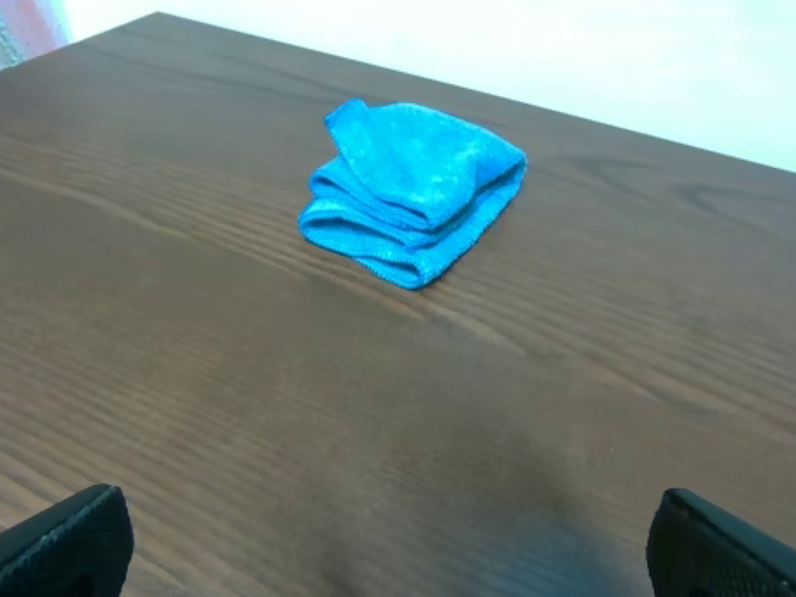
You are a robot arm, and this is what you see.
What distance is the cloth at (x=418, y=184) from the robot's fingertips in centimeters? about 30.3 cm
